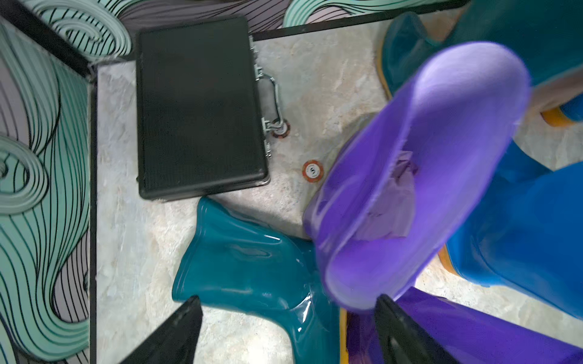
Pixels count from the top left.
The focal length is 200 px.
Is nudging the orange-soled blue boot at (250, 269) to the right in the camera frame the way to close the gap between it and the gripper? yes
If the orange-soled blue boot were moved to the opposite side of the gripper, would it then be to the right of the gripper from the camera's view? yes
